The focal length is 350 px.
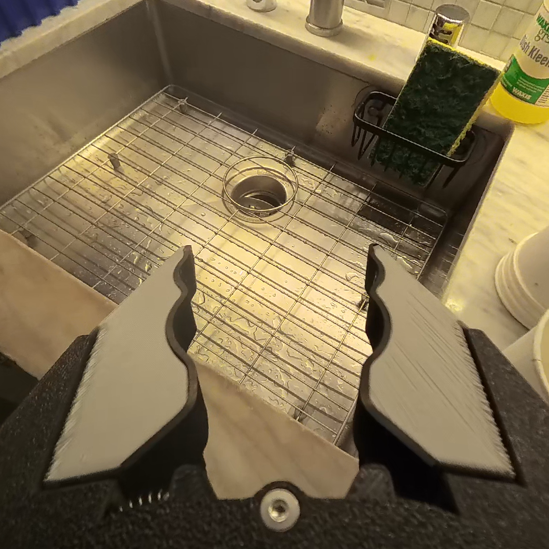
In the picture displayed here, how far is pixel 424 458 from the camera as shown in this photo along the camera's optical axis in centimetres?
6.1

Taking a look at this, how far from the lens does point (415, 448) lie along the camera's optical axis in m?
0.063

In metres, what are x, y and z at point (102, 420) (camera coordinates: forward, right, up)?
(0.069, -0.033, -0.028)

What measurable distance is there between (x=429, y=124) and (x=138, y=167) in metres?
0.447

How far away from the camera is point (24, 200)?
0.538m

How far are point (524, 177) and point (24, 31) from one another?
62.8 cm

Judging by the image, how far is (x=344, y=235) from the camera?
0.542m

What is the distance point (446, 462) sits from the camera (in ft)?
0.198

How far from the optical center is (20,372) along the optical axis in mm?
260

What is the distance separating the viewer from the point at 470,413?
0.226 ft

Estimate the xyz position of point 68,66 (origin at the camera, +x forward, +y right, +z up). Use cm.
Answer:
(51.8, -29.1, 29.4)

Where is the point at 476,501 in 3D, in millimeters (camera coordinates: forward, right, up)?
(55, 32, -36)

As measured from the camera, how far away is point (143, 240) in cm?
52.9

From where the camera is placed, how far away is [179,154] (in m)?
0.618
